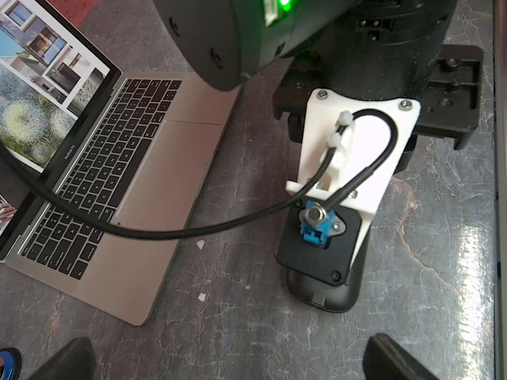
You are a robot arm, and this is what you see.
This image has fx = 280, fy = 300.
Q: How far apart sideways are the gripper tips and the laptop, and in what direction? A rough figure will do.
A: Left: 0.16 m.
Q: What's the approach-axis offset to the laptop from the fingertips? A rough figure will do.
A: 0.32 m.
